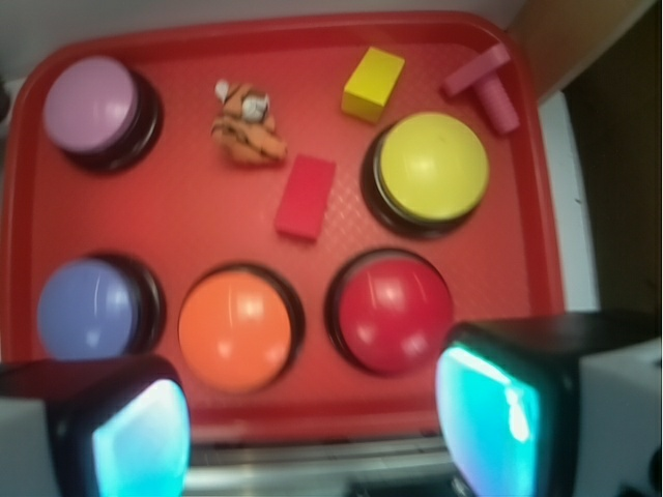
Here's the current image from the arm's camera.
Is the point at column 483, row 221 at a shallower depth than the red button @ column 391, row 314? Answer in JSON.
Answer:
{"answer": false}
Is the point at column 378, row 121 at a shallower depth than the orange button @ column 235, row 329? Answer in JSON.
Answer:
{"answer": false}
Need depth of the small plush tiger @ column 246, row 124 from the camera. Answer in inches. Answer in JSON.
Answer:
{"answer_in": 8.9}
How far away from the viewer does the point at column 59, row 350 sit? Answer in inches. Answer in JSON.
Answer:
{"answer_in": 8.5}
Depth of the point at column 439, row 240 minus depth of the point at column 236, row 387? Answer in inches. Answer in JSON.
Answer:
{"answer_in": 1.3}
